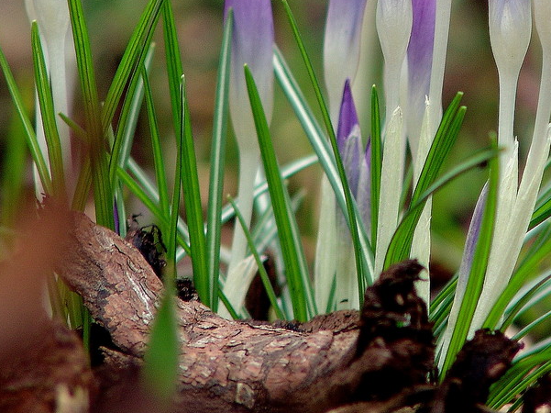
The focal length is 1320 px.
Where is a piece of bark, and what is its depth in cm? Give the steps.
Position in the image: (258, 348)
Opposite edges: (60, 273), (426, 375)
Apparent size = √((426 - 60)² + (375 - 273)²) = 380 px
Actual size ≈ 6.6 cm
Distance from the camera = focal length · actual size / apparent size = 1320 · 6.6 / 380 = 22.9 cm
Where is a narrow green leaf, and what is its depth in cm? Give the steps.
Position in the image: (218, 165)
Opposite edges: (210, 306), (229, 11)
Apparent size = √((229 - 210)² + (306 - 11)²) = 296 px
Actual size ≈ 5.9 cm
Distance from the camera = focal length · actual size / apparent size = 1320 · 5.9 / 296 = 26.3 cm
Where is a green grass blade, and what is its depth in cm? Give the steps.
Position in the image: (188, 156)
Opposite edges: (166, 2), (204, 302)
Apparent size = √((204 - 166)² + (302 - 2)²) = 302 px
Actual size ≈ 5.8 cm
Distance from the camera = focal length · actual size / apparent size = 1320 · 5.8 / 302 = 25.4 cm
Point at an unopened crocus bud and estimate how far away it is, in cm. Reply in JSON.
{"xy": [239, 104], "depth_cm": 26.5}
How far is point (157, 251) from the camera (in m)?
0.261
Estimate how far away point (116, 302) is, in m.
0.237
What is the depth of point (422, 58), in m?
0.262
